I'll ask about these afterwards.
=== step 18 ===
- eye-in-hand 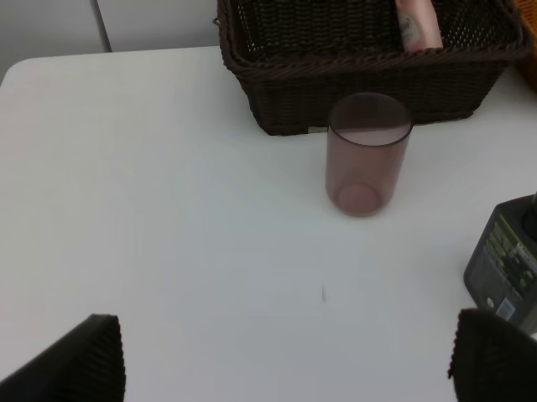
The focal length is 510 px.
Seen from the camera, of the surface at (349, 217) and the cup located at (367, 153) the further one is the surface at (349, 217).
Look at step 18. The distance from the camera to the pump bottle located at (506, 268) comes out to 0.364 meters.
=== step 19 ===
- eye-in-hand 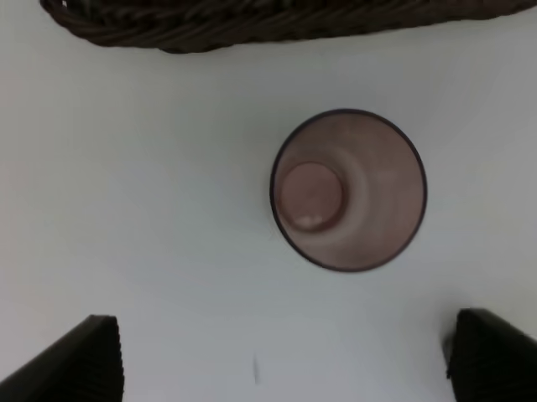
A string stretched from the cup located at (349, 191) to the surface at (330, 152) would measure 0.028 meters.
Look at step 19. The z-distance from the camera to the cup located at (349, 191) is 0.325 meters.
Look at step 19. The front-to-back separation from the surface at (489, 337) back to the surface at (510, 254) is 0.233 meters.
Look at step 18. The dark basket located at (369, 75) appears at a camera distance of 0.488 meters.
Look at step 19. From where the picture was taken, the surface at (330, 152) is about 0.319 meters away.
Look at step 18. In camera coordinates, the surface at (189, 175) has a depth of 0.525 meters.
